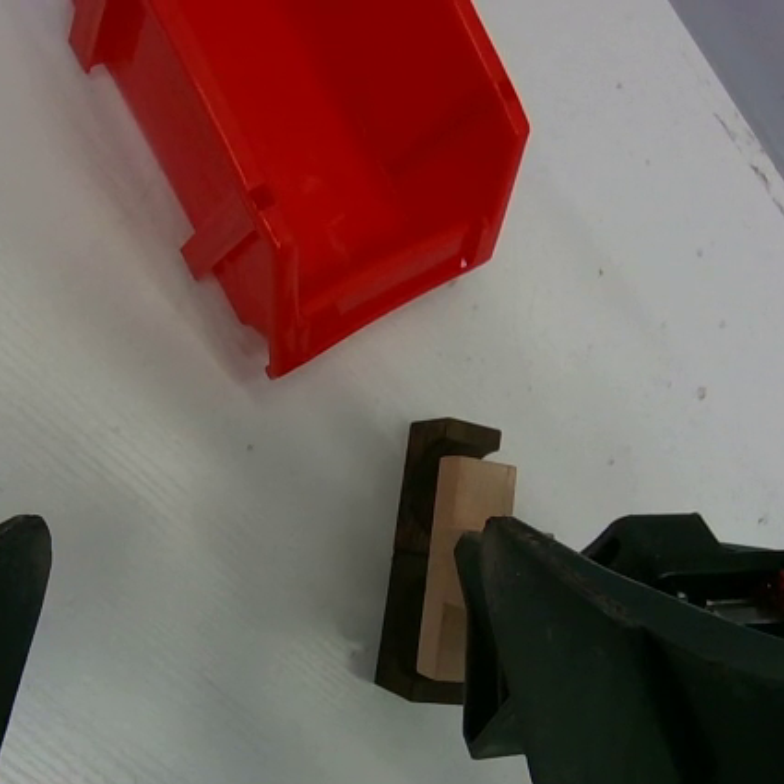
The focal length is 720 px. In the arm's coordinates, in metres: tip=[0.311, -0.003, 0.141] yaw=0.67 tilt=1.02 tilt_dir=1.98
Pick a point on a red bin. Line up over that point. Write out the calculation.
Red bin: at (336, 139)
Where the gripper would land: (128, 555)
Error right in the image ≈ 0.085 m
Error up in the image ≈ 0.184 m
Image right, in the arm's axes = (cos(yaw), sin(yaw)) = (cos(0.67), sin(0.67)) = (0.784, 0.621)
Image up, in the arm's axes = (-sin(yaw), cos(yaw)) = (-0.621, 0.784)
Move = error right * image right + error up * image up = 0.085 * (0.784, 0.621) + 0.184 * (-0.621, 0.784) = (-0.048, 0.197) m
Target = tip + move = (0.311, -0.003) + (-0.048, 0.197) = (0.263, 0.194) m
Distance to move = sqrt((-0.048)^2 + 0.197^2) = 0.203 m
Lined up already (within 0.02 m)? 0.203 >= 0.02, so no
